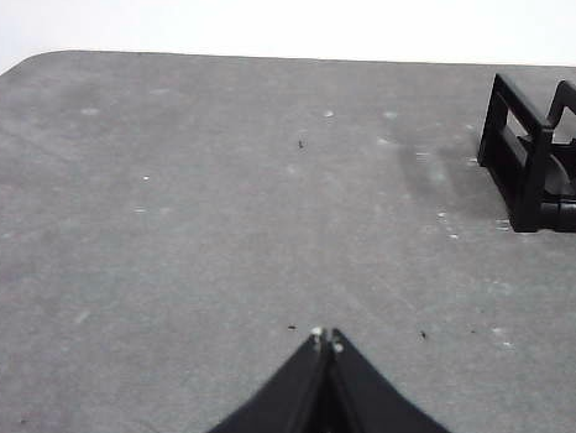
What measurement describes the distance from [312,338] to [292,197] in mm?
323

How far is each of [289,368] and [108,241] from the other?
0.303 m

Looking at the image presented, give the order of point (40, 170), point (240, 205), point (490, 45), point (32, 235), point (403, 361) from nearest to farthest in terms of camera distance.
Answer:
point (403, 361) < point (32, 235) < point (240, 205) < point (40, 170) < point (490, 45)

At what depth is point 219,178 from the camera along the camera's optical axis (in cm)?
46.5

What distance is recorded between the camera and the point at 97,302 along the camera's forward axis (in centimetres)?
33.2

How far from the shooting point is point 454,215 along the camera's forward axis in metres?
0.419

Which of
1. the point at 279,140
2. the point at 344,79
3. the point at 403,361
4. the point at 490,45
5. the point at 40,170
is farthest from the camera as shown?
the point at 490,45

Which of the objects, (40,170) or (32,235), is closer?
(32,235)

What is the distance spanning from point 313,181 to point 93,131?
22.1cm

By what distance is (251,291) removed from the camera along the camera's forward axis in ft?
1.116

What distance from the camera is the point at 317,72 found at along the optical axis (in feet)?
2.347

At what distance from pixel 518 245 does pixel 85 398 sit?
28.8cm

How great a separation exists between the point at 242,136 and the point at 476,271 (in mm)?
271

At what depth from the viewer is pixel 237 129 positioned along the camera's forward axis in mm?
556

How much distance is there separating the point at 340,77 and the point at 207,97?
0.175 metres

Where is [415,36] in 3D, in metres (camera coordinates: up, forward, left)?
(0.242, 0.755, -0.172)

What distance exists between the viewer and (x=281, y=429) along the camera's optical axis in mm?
84

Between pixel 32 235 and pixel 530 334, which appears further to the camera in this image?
pixel 32 235

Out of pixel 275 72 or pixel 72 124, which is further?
pixel 275 72

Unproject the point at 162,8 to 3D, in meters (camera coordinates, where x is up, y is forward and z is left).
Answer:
(0.265, 0.741, 0.159)

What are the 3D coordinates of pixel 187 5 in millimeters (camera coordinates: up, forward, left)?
(269, 739, 127)

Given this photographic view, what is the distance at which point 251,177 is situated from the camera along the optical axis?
0.468 m

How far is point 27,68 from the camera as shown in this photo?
702mm
